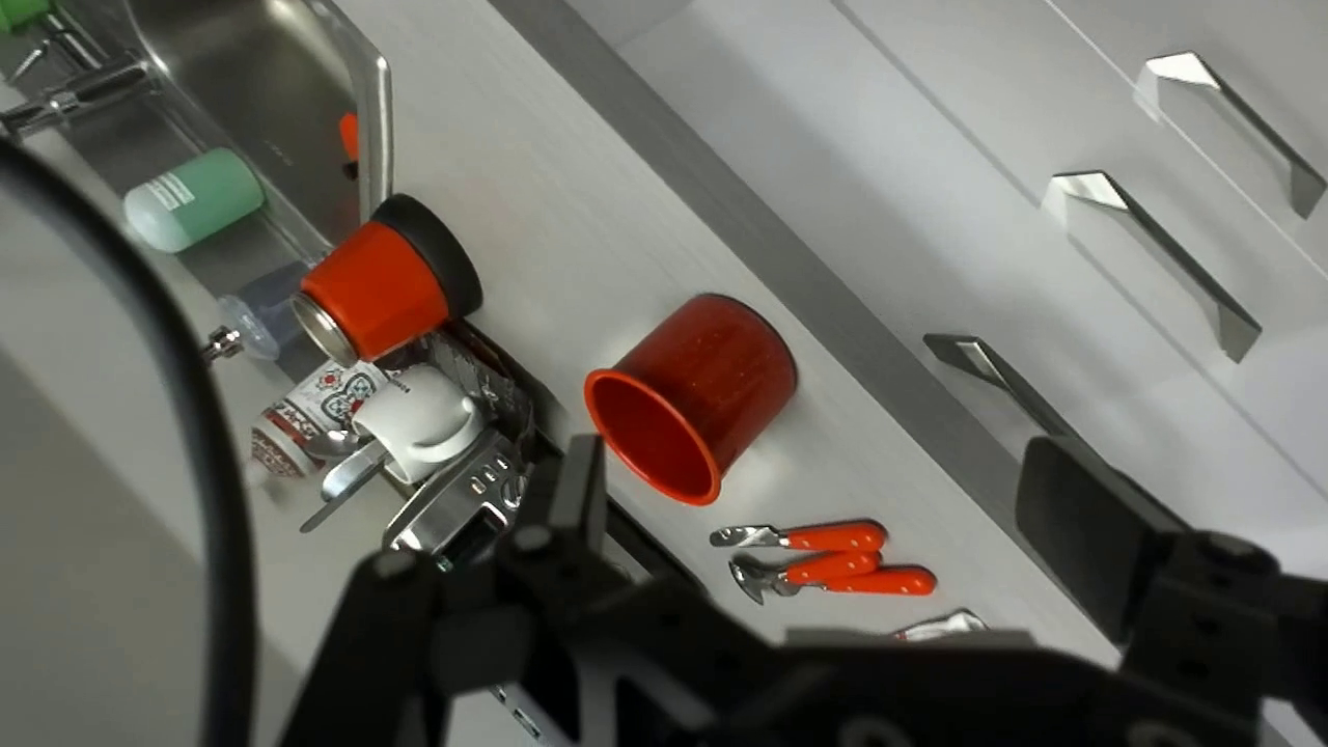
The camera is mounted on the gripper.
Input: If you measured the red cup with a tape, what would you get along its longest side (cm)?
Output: Approximately 12 centimetres.
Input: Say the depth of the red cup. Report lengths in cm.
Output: Approximately 38 centimetres.
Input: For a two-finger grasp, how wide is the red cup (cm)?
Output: Approximately 8 centimetres.
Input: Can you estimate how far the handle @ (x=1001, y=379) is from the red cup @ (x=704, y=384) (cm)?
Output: Approximately 18 centimetres.
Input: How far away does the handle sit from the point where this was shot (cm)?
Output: Approximately 44 centimetres.
